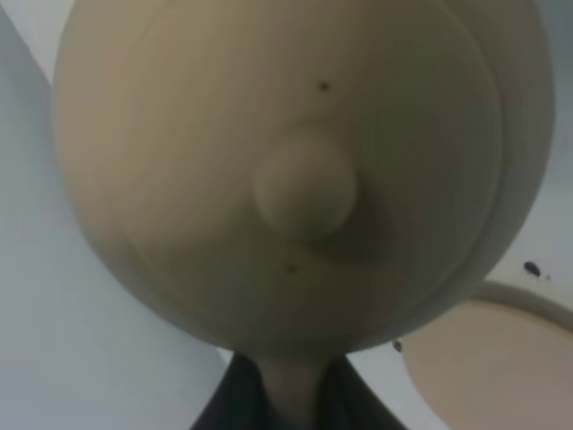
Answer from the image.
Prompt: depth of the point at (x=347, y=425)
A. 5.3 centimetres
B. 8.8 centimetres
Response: B

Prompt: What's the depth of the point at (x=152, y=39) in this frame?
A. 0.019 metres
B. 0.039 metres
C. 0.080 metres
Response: C

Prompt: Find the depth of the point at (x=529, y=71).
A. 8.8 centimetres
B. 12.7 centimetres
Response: A

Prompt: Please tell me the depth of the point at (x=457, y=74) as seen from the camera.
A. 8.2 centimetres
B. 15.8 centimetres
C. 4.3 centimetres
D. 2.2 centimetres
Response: A

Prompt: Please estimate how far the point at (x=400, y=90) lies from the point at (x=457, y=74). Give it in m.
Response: 0.009 metres

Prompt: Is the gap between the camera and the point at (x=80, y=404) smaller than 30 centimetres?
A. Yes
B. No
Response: B

